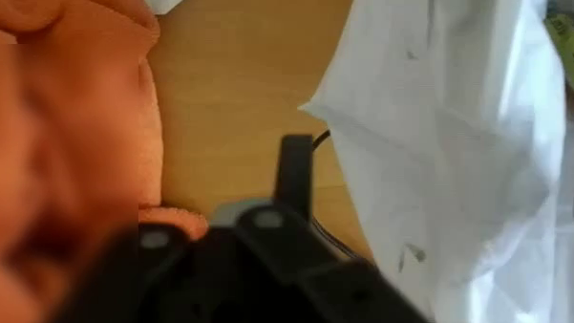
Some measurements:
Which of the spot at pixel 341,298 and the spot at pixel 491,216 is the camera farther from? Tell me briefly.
That's the spot at pixel 491,216.

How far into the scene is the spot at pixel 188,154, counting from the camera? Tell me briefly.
Maybe 17.9 inches.

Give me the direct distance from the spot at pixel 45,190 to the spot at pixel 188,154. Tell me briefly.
3.5 inches

